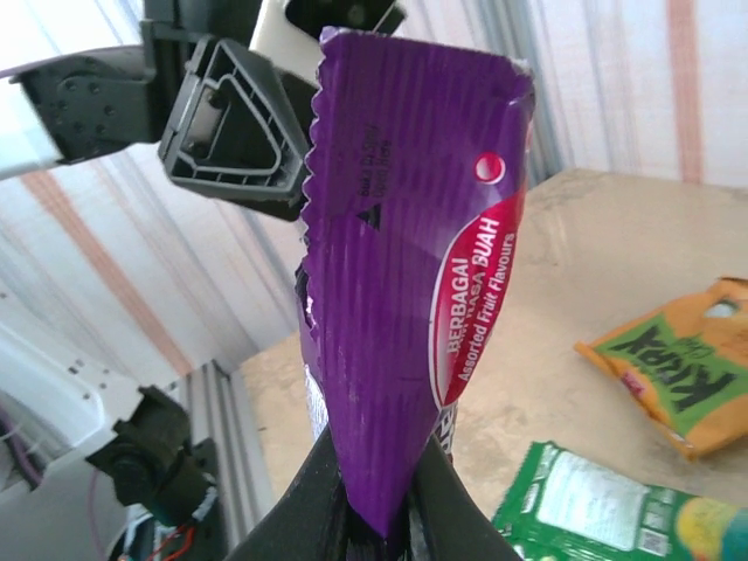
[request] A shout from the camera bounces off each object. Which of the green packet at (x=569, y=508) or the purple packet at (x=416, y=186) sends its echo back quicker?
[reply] the purple packet
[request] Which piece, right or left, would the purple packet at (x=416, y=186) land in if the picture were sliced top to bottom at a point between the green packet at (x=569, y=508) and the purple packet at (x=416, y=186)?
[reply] left
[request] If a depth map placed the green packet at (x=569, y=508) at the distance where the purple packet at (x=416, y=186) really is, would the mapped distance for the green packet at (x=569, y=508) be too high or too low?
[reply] too low
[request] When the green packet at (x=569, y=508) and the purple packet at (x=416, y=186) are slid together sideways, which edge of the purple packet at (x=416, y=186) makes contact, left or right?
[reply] right
